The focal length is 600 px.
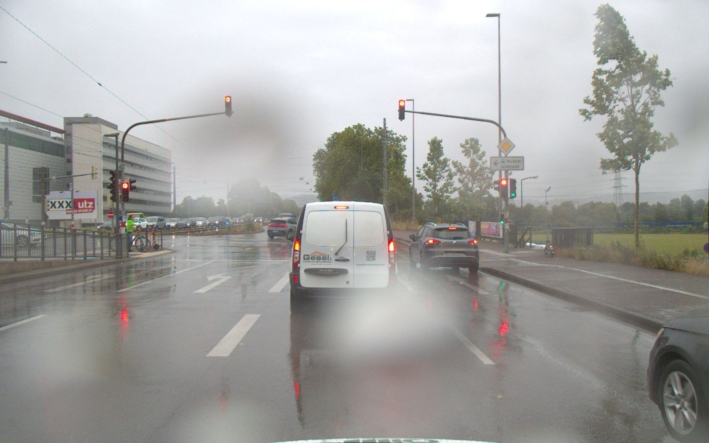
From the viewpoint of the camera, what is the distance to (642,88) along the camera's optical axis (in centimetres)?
2053

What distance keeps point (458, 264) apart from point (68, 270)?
36.7ft

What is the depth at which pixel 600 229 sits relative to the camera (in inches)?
1017

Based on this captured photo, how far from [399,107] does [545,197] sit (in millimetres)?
7502

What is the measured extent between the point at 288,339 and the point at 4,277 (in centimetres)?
887

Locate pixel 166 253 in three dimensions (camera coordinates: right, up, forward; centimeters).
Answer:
(-873, -151, 2690)

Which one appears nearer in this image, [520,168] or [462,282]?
[462,282]

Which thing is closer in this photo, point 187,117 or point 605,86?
point 605,86

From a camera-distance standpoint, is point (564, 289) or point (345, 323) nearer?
point (345, 323)

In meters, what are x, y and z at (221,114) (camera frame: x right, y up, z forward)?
(-6.16, 4.36, 26.39)

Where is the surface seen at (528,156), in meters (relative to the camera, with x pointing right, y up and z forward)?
(7.54, 2.61, 26.70)

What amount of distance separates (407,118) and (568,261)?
10343 mm

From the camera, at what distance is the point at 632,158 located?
21.4m

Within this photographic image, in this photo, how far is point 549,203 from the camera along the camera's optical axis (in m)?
26.5

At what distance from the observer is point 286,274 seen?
936cm

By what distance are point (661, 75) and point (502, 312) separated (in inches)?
543

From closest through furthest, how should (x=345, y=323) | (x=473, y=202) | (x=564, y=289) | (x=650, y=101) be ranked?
(x=345, y=323) < (x=564, y=289) < (x=650, y=101) < (x=473, y=202)

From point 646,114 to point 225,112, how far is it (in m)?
16.9

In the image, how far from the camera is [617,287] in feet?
40.9

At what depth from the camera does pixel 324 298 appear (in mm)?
9293

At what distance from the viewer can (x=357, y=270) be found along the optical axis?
9357 millimetres

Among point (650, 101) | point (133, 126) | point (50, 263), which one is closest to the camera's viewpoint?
point (50, 263)

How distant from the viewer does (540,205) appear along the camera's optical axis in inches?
1047
